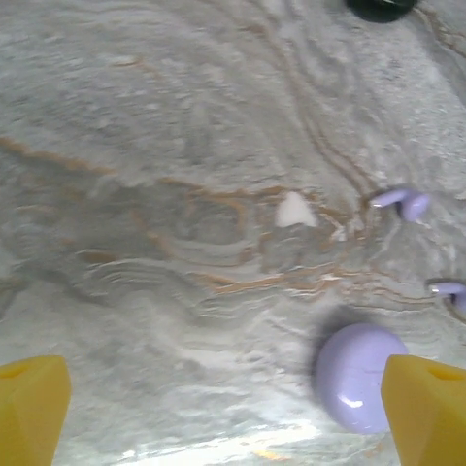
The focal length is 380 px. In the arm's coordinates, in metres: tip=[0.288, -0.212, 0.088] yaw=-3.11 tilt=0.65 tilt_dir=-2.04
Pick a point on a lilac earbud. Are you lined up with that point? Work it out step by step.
Lilac earbud: at (412, 201)
Spot straight below the gripper: (165, 335)
Error right in the image ≈ 0.126 m
Error up in the image ≈ 0.063 m
Image right, in the arm's axes = (cos(yaw), sin(yaw)) = (cos(-3.11), sin(-3.11)) = (-1.000, -0.032)
Image up, in the arm's axes = (-sin(yaw), cos(yaw)) = (0.032, -1.000)
Move = error right · image right + error up · image up = 0.126 · (-1.000, -0.032) + 0.063 · (0.032, -1.000) = (-0.124, -0.067) m
New position = tip + move = (0.288, -0.212) + (-0.124, -0.067) = (0.164, -0.279) m
Length of the move = √((-0.124)² + (-0.067)²) = 0.141 m
Lined up (within 0.02 m)? 0.141 ≥ 0.02, so no
